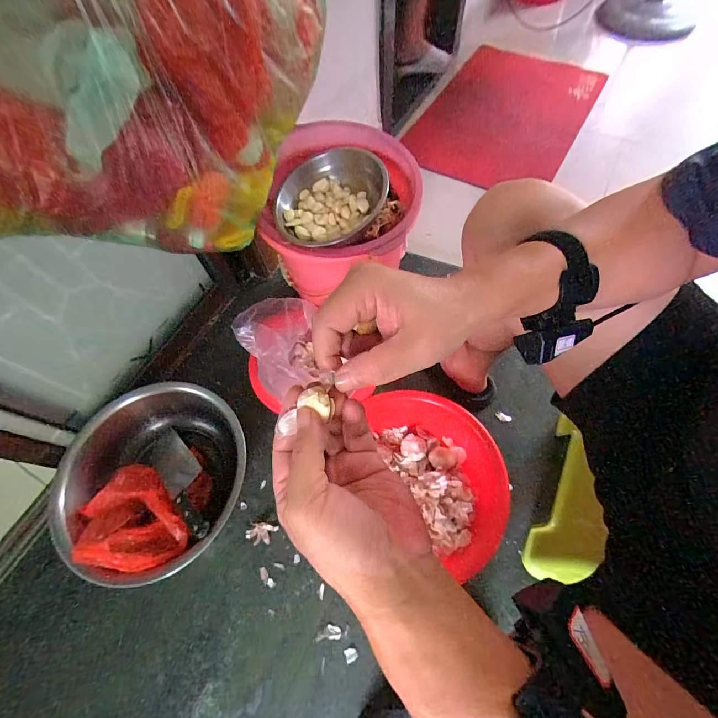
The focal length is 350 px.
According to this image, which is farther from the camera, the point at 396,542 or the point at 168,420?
the point at 168,420

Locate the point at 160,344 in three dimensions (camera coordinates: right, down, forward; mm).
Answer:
(-479, -35, 848)

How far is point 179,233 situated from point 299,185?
0.288 metres

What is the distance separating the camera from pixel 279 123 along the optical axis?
0.560 m

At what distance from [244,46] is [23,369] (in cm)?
62.8

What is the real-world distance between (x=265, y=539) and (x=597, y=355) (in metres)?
0.672

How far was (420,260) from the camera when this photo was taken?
1.012 m

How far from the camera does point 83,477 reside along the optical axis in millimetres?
721

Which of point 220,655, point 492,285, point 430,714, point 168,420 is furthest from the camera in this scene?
point 168,420

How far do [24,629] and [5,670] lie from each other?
0.187ft

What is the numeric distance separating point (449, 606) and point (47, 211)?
1.837 ft

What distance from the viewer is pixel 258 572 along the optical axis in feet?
2.288

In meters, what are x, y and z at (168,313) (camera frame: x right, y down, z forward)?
(-0.461, -0.109, 0.850)

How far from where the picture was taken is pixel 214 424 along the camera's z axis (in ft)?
2.670

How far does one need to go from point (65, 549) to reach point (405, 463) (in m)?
0.668

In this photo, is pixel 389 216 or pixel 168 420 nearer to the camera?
pixel 389 216

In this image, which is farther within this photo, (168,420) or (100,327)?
(168,420)

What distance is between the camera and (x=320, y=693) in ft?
2.018

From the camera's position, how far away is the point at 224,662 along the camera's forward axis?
63.7 centimetres

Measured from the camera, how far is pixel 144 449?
789 mm

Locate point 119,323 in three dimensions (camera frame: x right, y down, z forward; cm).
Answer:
(-51.1, -7.6, 75.1)

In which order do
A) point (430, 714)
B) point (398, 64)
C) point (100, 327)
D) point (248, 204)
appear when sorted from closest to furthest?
point (430, 714) → point (248, 204) → point (100, 327) → point (398, 64)

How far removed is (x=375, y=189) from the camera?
674 millimetres
